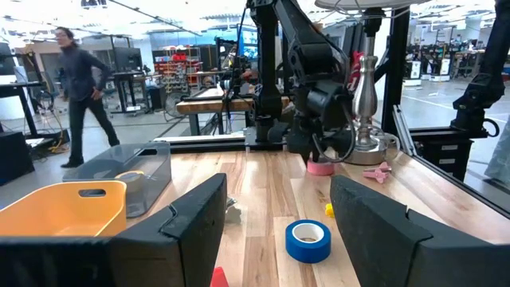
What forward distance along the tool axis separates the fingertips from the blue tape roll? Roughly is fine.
22 centimetres.
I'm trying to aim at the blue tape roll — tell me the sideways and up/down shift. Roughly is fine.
6 centimetres to the right / 20 centimetres down.
